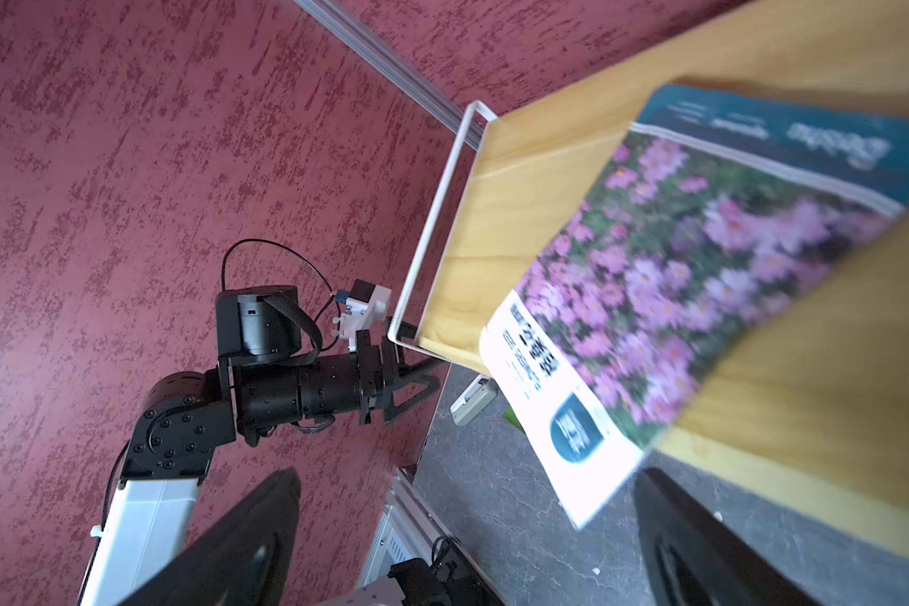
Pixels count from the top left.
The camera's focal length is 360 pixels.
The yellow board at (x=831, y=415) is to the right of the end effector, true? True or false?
True

